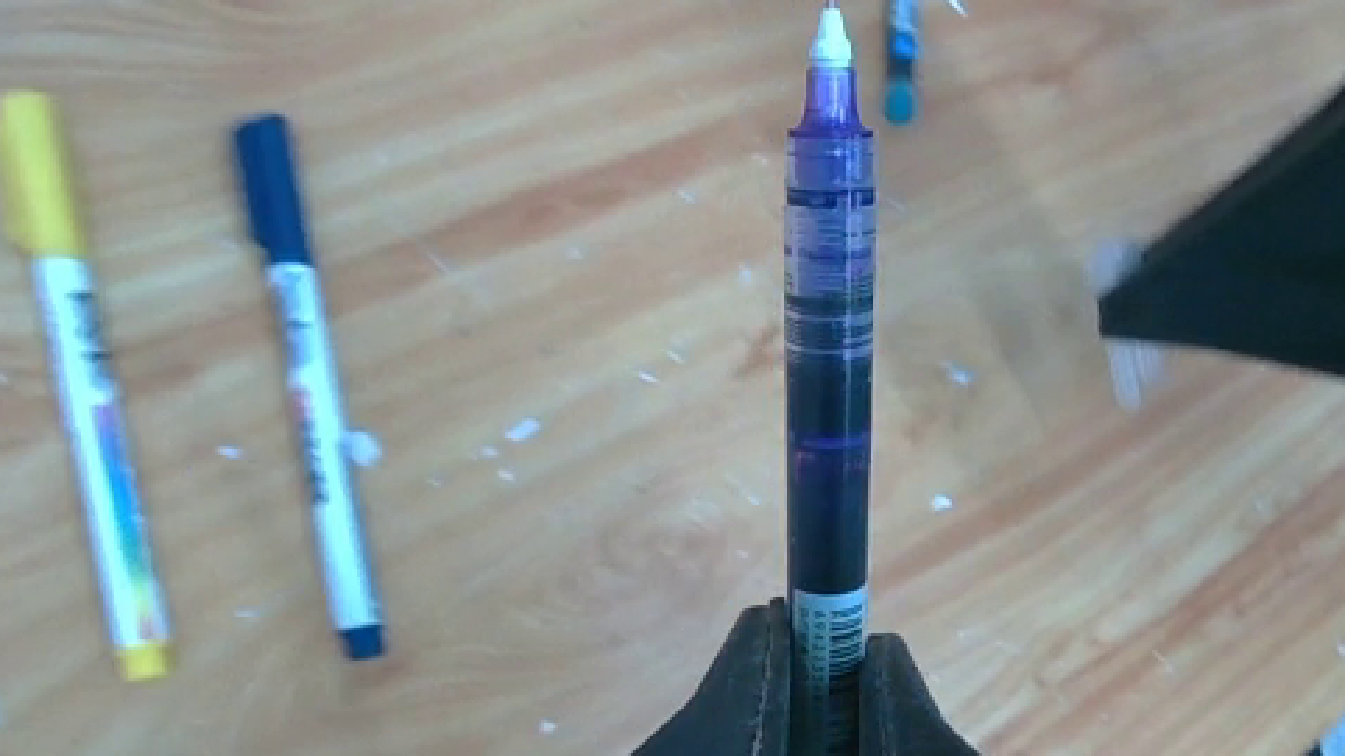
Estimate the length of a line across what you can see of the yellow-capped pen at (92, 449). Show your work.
True span ≈ 14.1 cm
Opposite edges: (15, 94), (142, 680)
Apparent span = √((142 - 15)² + (680 - 94)²) = 600 px
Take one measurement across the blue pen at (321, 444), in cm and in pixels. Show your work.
True span ≈ 13.8 cm
Opposite edges: (256, 117), (363, 656)
Apparent span = √((363 - 256)² + (656 - 117)²) = 550 px
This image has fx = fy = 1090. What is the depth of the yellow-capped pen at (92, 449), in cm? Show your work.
Distance = focal length · true span / apparent span = 1090 · 14.1 / 600 = 25.6 cm
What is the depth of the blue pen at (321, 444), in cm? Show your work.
Distance = focal length · true span / apparent span = 1090 · 13.8 / 550 = 27.3 cm
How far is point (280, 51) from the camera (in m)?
0.287
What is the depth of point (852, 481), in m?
0.121
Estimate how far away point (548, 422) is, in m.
0.294
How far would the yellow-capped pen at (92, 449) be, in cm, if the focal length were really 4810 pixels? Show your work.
Distance = focal length · true span / apparent span = 4810 · 14.1 / 600 = 113.0 cm
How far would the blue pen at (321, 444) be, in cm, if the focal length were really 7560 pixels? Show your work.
Distance = focal length · true span / apparent span = 7560 · 13.8 / 550 = 189.7 cm
